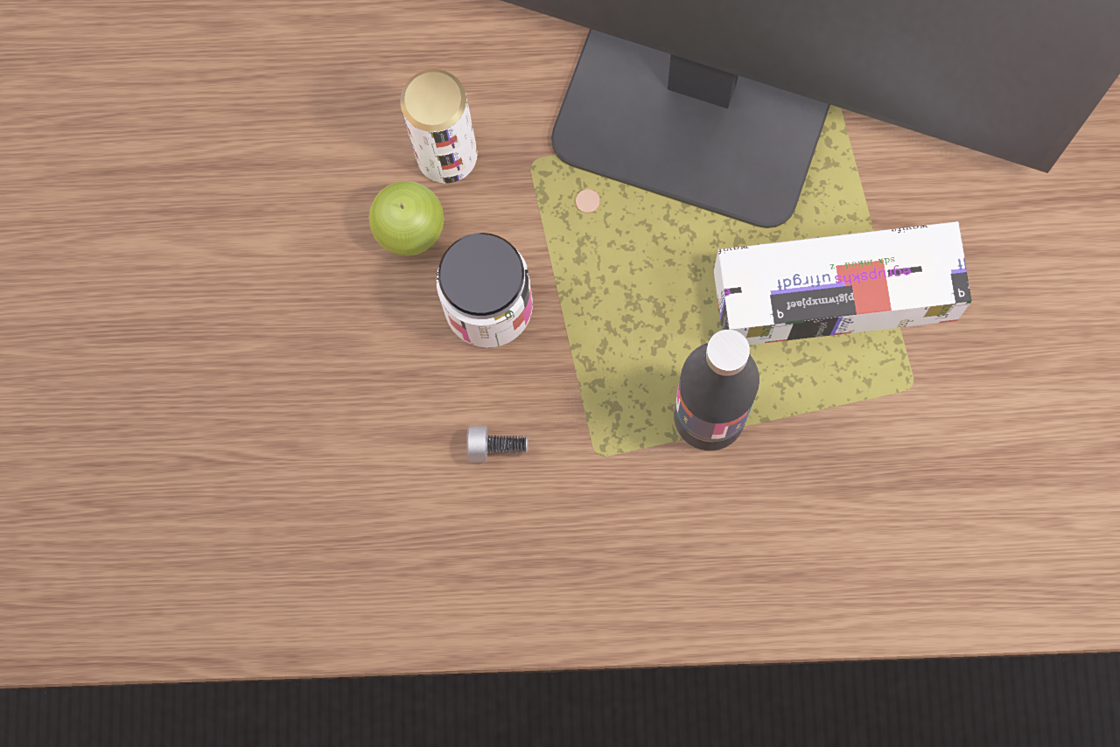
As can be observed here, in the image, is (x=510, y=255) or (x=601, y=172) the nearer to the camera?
(x=510, y=255)

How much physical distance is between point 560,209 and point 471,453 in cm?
23.1

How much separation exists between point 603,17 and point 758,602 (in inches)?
19.25

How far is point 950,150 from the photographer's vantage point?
60.95 inches

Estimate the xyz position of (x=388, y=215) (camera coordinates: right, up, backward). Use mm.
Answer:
(-142, 131, -1488)

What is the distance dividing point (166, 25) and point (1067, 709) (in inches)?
52.04

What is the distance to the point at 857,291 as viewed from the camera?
1.46 m

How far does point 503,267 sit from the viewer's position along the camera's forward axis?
4.688 feet

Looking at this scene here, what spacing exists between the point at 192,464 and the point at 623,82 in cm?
49.2

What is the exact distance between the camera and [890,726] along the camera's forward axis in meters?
2.16

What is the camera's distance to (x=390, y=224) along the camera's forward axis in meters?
1.49

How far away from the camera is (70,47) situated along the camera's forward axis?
158.9cm

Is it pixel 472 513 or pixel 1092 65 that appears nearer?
pixel 1092 65

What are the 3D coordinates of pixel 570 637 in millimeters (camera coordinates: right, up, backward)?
(8, -215, -1462)

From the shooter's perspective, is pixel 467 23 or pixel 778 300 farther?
pixel 467 23

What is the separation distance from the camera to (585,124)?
1550mm

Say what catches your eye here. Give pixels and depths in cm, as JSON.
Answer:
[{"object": "bottle", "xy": [716, 392], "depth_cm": 133.0}, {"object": "can", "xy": [439, 125], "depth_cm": 142.3}]

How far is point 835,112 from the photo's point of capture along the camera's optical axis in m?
1.56
